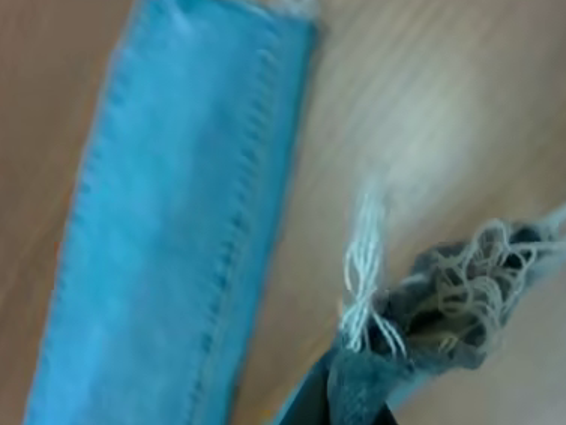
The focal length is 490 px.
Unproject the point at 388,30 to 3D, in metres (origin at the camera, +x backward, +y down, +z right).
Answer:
(-0.274, -0.104, 0.060)

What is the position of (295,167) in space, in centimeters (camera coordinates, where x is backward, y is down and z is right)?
(-31.2, -2.8, 0.9)

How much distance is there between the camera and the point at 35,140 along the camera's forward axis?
15.35 inches

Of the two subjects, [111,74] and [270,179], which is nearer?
[270,179]

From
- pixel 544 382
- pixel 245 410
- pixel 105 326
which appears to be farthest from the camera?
pixel 105 326

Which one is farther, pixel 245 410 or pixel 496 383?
pixel 245 410

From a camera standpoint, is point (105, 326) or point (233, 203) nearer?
point (233, 203)

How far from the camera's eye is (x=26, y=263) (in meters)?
0.419

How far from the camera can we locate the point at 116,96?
0.354 meters

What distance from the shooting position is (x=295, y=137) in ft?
1.010

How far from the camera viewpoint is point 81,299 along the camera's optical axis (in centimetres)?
40.2

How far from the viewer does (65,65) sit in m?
0.366

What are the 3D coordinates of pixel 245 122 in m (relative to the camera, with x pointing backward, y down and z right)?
(-0.319, -0.058, -0.023)

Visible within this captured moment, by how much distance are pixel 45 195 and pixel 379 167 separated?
0.861ft

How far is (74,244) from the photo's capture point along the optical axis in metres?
0.395

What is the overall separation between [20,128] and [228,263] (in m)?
0.196

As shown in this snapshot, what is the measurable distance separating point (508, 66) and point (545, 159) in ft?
0.180

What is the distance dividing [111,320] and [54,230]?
0.273 feet

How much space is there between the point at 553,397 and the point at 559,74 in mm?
188

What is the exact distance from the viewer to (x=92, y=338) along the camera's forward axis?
0.406m

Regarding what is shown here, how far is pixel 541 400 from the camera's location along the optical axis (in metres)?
0.276

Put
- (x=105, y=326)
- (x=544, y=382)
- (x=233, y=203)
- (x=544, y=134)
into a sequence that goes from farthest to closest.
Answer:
(x=105, y=326) > (x=233, y=203) > (x=544, y=382) > (x=544, y=134)

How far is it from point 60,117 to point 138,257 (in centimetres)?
11.7
